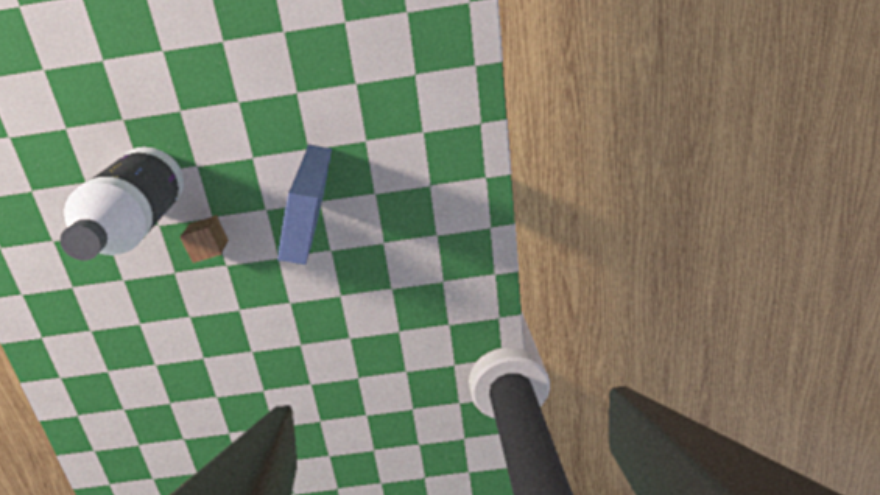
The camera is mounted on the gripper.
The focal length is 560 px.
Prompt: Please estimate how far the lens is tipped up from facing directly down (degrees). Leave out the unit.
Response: 28

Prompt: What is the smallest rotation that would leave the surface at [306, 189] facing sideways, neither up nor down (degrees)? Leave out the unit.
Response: 1

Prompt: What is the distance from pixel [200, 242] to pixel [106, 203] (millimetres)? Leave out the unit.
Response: 117

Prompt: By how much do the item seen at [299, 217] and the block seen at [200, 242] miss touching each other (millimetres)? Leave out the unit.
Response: 86

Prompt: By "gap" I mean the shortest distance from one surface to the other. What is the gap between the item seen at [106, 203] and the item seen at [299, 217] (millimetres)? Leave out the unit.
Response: 115

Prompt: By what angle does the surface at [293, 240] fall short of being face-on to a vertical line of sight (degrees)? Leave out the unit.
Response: 0

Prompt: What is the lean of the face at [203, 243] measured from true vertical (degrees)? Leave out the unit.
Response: 90

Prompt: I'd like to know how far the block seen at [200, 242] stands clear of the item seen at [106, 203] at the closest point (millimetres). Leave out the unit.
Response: 25

